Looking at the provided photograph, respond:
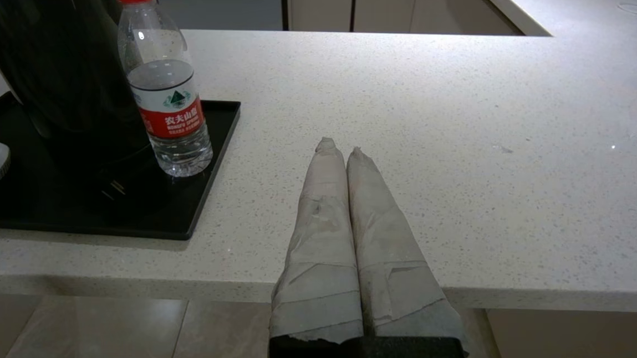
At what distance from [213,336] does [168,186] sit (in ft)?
2.742

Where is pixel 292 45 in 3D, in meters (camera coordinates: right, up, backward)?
(-0.051, 0.260, -0.697)

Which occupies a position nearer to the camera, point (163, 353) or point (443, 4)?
point (163, 353)

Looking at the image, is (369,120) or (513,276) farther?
(369,120)

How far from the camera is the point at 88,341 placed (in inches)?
41.96

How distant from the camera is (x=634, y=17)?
0.822 meters

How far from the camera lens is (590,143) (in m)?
0.488

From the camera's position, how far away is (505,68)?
2.103ft

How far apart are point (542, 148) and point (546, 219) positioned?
0.134 m

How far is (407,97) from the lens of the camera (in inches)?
22.18

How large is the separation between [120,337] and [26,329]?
0.306 metres

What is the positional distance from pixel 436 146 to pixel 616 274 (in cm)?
23.2

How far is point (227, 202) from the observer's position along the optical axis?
1.309ft

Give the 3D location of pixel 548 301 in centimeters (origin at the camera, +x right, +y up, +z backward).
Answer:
(22.1, -11.8, -33.9)

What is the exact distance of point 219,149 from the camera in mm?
457

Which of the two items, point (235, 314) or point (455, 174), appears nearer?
point (455, 174)

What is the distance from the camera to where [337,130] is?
0.498m
